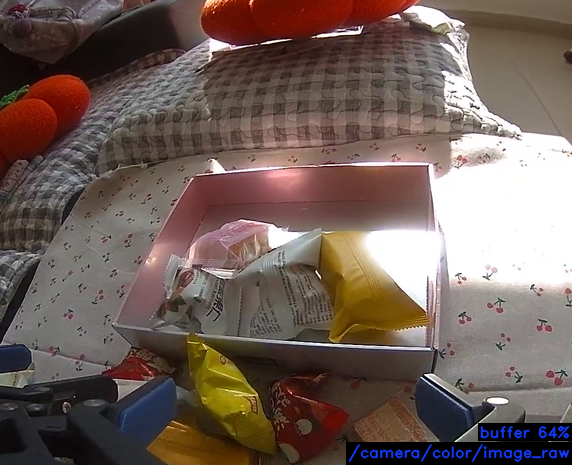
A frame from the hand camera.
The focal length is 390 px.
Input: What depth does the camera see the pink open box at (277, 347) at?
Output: 25.1 centimeters or so.
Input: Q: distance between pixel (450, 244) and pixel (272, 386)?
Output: Estimated: 20.2 centimeters.
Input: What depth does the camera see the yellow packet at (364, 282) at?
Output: The yellow packet at (364, 282) sits about 26.2 centimeters away.
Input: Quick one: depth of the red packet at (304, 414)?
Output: Estimated at 22.7 centimeters.
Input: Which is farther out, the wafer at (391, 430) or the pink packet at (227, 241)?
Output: Farther: the pink packet
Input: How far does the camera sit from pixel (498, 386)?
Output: Approximately 23.0 centimeters.
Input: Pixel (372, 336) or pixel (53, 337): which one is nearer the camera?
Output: That's pixel (372, 336).
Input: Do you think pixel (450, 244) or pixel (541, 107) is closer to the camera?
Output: pixel (450, 244)
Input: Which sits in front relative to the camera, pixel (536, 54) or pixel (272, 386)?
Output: Closer: pixel (272, 386)
